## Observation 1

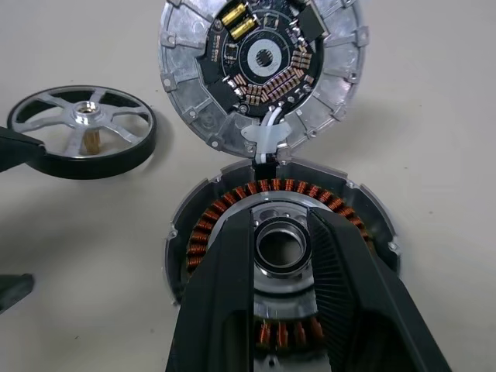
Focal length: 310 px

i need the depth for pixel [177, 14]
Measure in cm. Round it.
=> 13
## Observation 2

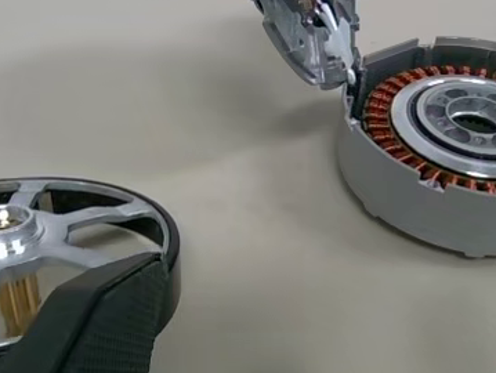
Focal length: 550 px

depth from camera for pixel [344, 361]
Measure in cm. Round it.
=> 14
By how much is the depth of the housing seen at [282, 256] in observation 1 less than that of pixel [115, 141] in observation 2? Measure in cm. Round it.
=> 8
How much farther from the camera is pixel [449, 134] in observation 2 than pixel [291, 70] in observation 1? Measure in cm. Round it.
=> 3
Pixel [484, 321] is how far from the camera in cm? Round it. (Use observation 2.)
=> 15
